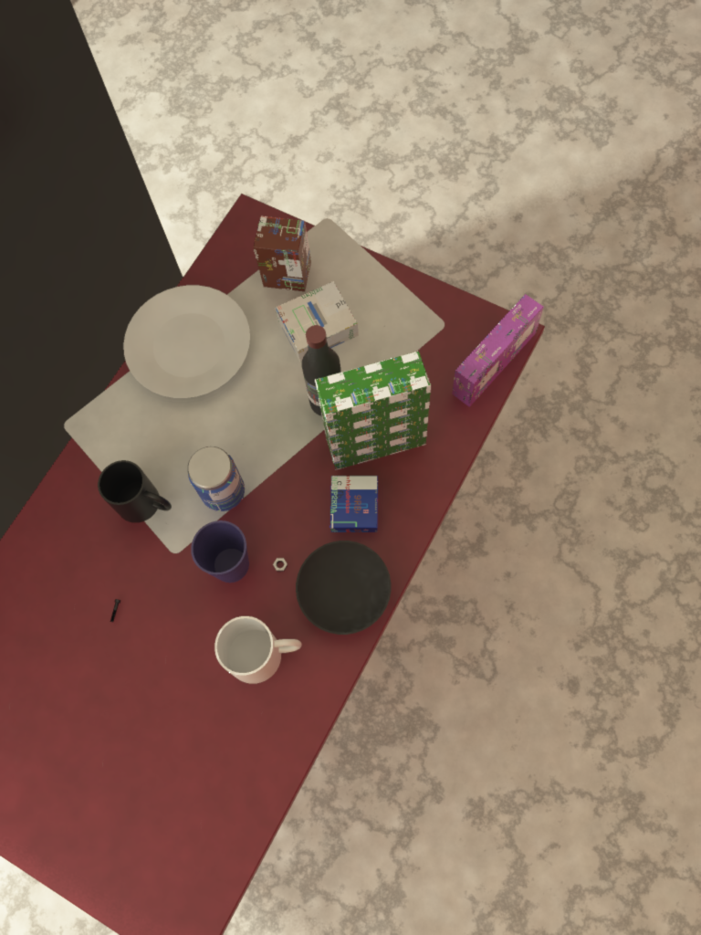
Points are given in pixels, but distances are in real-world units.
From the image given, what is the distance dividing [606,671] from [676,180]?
1.400 metres

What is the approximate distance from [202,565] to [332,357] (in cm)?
37.1

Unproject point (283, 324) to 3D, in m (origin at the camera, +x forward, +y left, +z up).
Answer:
(1.519, 0.115, 0.245)

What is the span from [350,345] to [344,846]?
111.3 centimetres

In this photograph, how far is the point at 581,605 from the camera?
2.093 meters

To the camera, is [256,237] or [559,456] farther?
[559,456]

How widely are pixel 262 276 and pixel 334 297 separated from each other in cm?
13.7

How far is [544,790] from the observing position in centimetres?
195.5

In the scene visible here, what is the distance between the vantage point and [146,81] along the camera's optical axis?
2717 mm

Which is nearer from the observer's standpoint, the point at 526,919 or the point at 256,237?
the point at 256,237

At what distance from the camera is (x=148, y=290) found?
6.769 ft

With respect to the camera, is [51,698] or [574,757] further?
[574,757]

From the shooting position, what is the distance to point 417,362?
1.271 metres

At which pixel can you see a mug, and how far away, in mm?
[251,649], 1360 mm

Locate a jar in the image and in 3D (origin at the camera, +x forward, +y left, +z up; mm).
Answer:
(215, 478), at (1342, 204, -17)

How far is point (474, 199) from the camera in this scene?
8.231 feet

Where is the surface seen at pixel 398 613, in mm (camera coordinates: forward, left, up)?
(2108, -114, -347)

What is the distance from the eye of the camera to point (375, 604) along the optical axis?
136.7cm

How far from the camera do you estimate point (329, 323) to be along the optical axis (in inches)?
59.40
